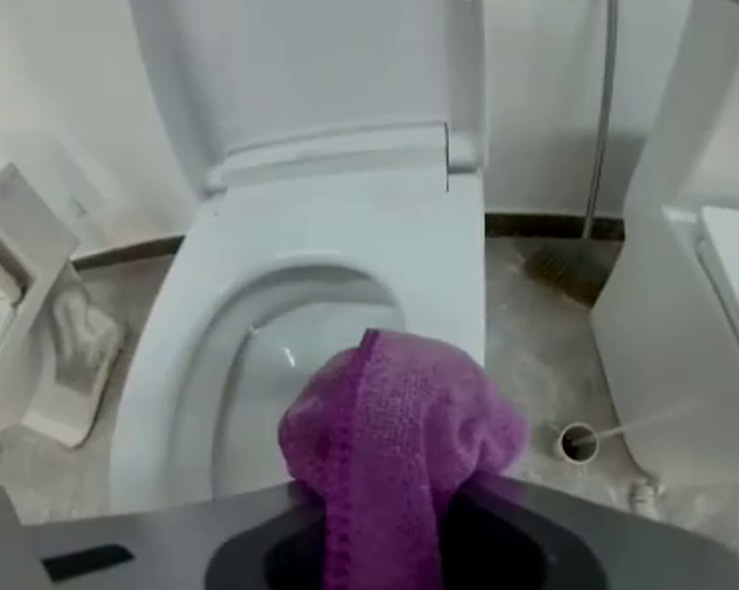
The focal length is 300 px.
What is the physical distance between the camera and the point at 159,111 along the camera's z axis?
32.4 cm

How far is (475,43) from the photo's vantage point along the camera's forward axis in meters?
0.268

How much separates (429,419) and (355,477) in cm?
2.7

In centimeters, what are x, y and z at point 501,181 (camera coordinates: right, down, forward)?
(35.8, -32.3, 76.7)

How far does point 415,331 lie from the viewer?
9.94 inches

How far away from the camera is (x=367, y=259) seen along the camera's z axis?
0.312 m

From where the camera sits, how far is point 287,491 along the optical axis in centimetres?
7.7

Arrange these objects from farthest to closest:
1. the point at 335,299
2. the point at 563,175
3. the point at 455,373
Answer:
the point at 563,175, the point at 335,299, the point at 455,373

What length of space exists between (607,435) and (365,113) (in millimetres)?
774

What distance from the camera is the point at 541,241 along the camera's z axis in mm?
859

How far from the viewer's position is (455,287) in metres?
0.264

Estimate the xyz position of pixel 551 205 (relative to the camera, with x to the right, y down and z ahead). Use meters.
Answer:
(0.532, -0.277, 0.788)

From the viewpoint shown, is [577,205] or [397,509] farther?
[577,205]

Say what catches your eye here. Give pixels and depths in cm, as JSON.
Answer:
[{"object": "seat", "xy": [173, 367], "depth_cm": 29.0}, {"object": "purple cloth", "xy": [395, 447], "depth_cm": 7.7}]

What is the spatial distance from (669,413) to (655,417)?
49 mm

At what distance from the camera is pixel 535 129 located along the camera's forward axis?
630 mm

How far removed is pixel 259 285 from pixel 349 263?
0.415ft

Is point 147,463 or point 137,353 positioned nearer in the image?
point 147,463
